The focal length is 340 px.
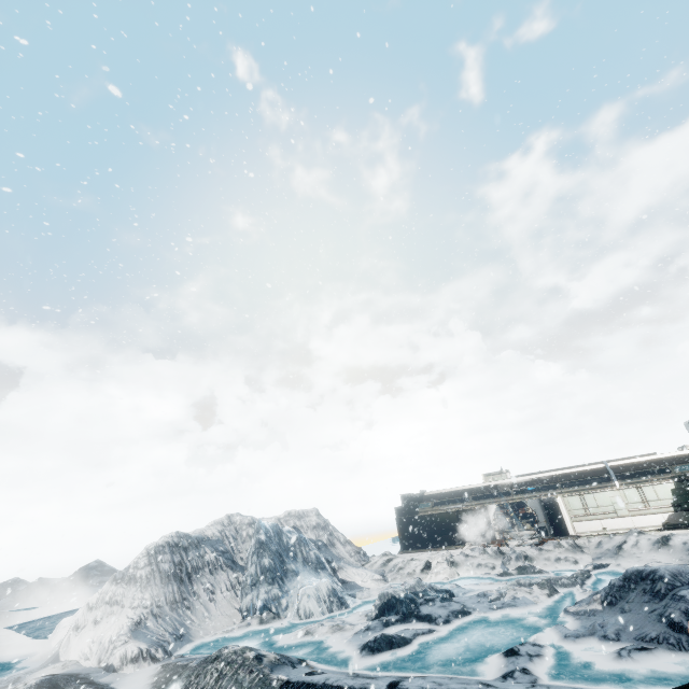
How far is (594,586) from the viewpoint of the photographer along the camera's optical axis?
17391 mm

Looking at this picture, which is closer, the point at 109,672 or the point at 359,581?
the point at 109,672

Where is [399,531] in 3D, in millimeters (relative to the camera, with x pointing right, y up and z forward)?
(5200, -17519, 32312)

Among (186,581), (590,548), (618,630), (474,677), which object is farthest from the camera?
(590,548)

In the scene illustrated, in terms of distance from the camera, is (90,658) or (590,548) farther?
(590,548)

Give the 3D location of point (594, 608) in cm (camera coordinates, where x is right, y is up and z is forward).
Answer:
(945, -998, 1301)

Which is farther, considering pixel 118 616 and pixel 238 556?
pixel 238 556

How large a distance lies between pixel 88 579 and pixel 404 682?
1905 inches

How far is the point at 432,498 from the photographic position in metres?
33.8

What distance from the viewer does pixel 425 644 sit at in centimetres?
1332

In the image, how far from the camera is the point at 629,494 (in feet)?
80.3

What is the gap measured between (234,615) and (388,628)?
10.3m

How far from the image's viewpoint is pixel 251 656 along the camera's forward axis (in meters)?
12.3

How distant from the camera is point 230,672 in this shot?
1166cm

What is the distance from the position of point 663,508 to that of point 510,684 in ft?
74.2

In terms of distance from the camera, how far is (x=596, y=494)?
25.4 meters

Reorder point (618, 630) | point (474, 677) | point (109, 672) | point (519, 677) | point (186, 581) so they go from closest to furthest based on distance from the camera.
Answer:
1. point (519, 677)
2. point (474, 677)
3. point (618, 630)
4. point (109, 672)
5. point (186, 581)

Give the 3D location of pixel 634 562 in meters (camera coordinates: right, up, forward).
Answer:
(16.41, -12.33, 19.48)

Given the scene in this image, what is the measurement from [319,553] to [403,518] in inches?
407

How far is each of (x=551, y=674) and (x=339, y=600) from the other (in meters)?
12.4

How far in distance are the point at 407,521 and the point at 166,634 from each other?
2124 cm

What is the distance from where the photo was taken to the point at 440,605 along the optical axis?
16.1m

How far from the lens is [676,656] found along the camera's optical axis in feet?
31.6
